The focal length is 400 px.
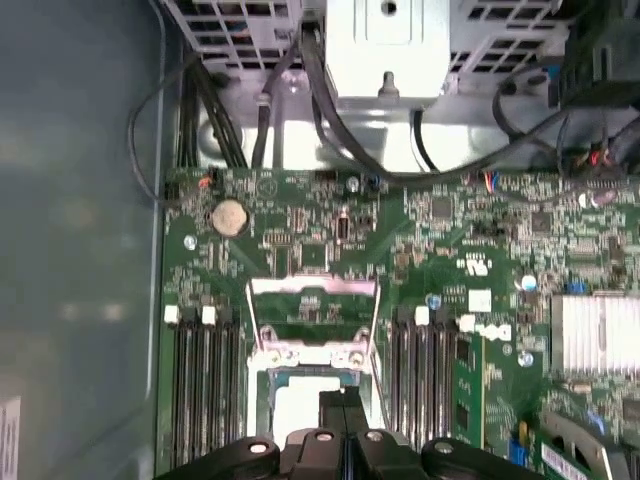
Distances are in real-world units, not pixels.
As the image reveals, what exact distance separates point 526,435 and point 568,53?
0.635 ft

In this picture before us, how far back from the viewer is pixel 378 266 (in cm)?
23.0

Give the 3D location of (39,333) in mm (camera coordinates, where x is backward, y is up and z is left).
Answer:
(-134, -30, 95)

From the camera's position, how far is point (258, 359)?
225 mm

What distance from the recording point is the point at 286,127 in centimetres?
25.0

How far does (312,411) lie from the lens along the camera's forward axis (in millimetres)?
219

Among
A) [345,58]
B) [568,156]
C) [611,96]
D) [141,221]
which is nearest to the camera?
[345,58]

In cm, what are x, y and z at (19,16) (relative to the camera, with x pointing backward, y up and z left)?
(-12.4, 7.1, 9.4)

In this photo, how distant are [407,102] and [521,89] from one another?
13.9 centimetres

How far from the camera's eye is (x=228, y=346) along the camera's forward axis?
225 millimetres

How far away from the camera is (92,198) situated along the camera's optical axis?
16.3 cm

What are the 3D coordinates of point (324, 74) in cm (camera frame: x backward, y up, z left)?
(-16.1, 6.9, -0.3)

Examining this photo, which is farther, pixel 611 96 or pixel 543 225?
pixel 543 225

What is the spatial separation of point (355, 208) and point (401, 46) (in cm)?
9.8

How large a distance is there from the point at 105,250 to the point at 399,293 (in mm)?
153

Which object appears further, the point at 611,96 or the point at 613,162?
the point at 613,162

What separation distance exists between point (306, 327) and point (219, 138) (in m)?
0.126

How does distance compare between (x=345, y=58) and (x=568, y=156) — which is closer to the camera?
(x=345, y=58)

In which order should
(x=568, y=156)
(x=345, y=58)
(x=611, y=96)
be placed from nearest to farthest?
(x=345, y=58) < (x=611, y=96) < (x=568, y=156)

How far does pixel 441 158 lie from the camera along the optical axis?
245mm

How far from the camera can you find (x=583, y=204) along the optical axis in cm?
23.0

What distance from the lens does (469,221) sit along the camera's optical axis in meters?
0.230

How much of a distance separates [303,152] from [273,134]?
23mm
